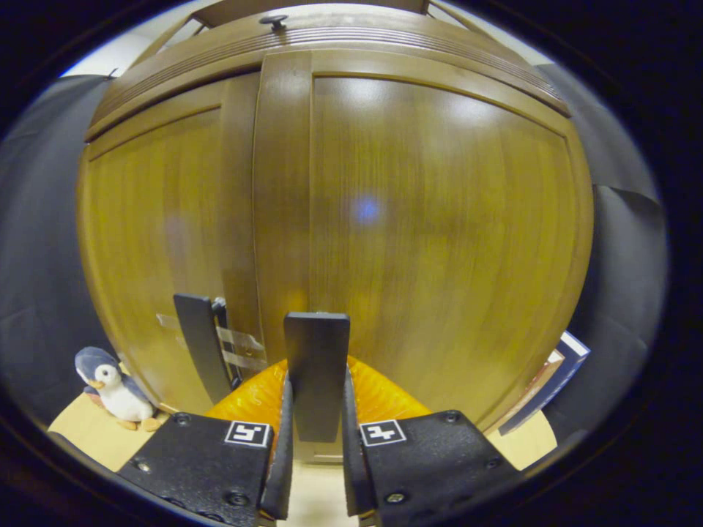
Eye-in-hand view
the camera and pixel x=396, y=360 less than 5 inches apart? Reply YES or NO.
NO
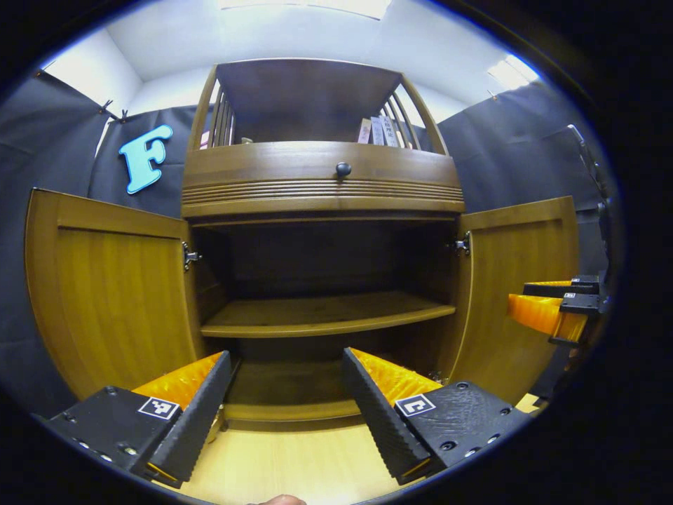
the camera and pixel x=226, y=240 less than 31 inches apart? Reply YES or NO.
YES
